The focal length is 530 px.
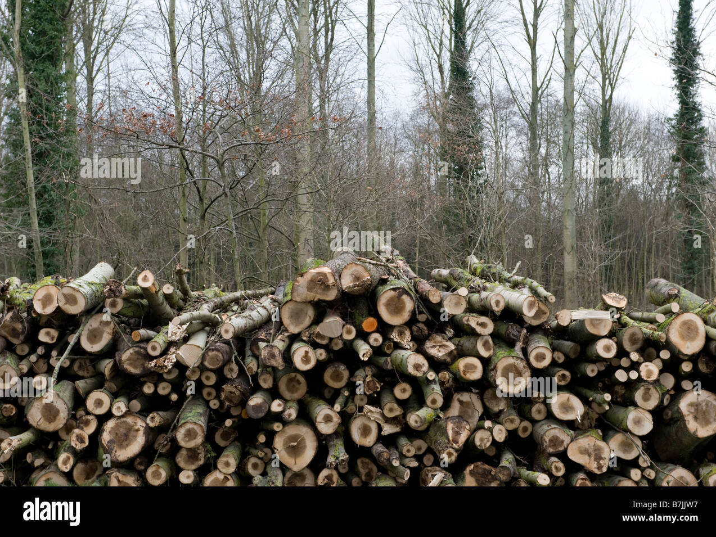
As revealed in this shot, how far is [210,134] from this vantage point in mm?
8253

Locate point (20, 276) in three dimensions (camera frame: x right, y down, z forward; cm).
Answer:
(-1131, 26, 1787)

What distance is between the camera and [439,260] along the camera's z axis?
1685 cm

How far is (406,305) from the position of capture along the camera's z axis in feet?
14.8

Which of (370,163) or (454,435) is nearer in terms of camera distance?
(454,435)

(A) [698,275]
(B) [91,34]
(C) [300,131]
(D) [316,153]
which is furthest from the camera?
(A) [698,275]

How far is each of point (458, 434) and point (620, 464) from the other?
1.52 m

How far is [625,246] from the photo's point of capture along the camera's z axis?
2547cm

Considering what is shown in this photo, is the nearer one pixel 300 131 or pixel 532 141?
pixel 300 131

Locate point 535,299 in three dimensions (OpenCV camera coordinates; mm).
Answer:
(1548, 275, 4637)

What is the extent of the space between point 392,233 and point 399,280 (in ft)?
33.9

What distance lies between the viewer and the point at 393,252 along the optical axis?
6.78 metres

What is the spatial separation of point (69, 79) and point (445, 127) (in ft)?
35.6

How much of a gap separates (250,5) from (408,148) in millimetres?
10039

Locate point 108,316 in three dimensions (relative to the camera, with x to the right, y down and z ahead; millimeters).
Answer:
(-2164, 419, 4616)

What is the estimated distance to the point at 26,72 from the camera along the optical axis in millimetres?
14340

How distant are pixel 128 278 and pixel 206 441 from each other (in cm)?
157

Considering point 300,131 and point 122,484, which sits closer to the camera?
point 122,484

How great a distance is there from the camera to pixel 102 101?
28.5 ft

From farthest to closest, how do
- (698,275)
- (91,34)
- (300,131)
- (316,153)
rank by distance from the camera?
(698,275)
(91,34)
(316,153)
(300,131)

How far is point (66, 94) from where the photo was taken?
53.1 feet

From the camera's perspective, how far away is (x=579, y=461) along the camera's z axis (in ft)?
14.3

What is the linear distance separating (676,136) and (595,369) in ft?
64.4
